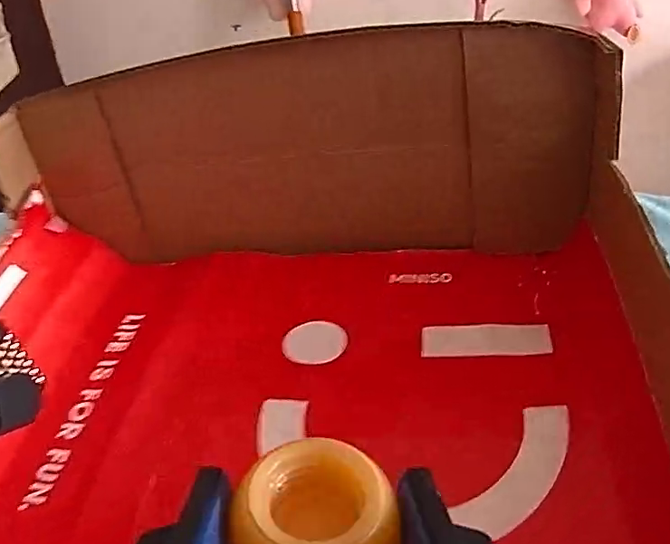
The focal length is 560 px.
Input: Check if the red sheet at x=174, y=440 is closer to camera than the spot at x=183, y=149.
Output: yes
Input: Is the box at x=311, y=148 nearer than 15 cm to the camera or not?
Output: no
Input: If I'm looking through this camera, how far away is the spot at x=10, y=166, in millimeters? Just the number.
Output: 317
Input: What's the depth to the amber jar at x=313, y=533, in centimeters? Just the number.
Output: 10.2
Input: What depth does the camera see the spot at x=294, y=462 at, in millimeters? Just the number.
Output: 107
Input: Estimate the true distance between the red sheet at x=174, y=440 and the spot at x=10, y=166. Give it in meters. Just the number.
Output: 0.219
